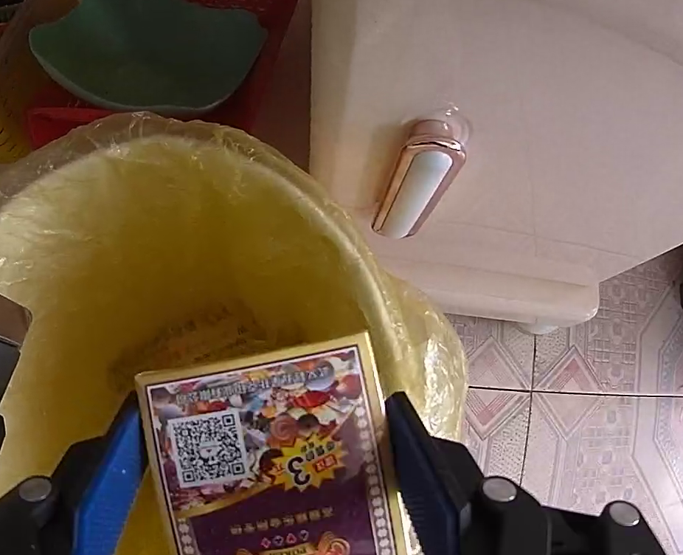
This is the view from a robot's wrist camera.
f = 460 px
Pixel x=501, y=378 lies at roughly 470 millimetres from the camera.
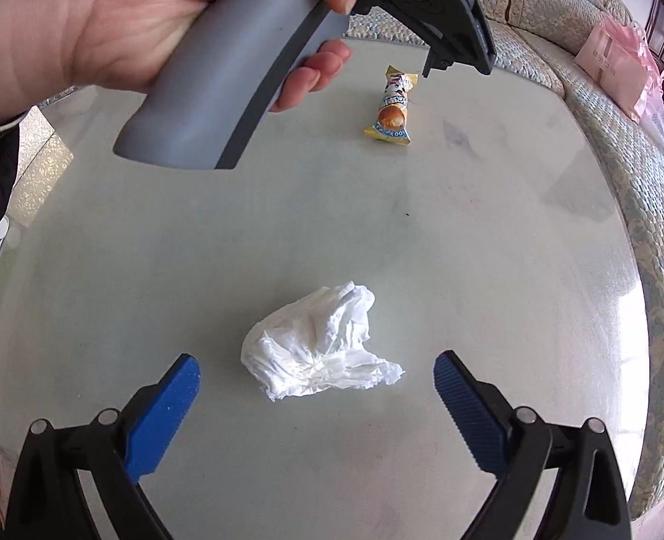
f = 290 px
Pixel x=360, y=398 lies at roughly 156 millimetres from the camera.
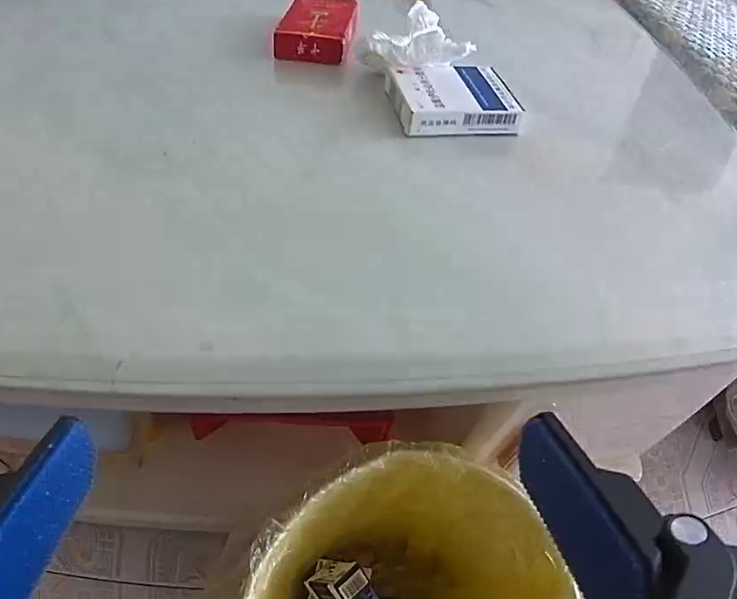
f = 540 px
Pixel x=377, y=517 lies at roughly 487 millimetres from the camera.
